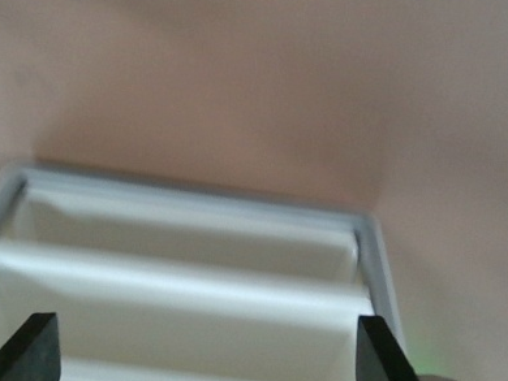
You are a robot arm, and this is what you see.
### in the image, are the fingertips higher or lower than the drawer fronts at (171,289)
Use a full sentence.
In the image, the fingertips appear lower than the drawer fronts at (171,289).

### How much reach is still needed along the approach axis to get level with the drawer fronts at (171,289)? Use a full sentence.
Measured along the approach axis, the fingertips are short of the drawer fronts at (171,289) by 163 mm.

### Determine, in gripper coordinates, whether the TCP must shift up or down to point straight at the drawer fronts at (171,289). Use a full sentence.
In the end effector's frame, pointing straight at the drawer fronts at (171,289) requires the gripper to move down.

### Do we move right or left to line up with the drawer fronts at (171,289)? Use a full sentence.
To line up with the drawer fronts at (171,289), the gripper must shift left.

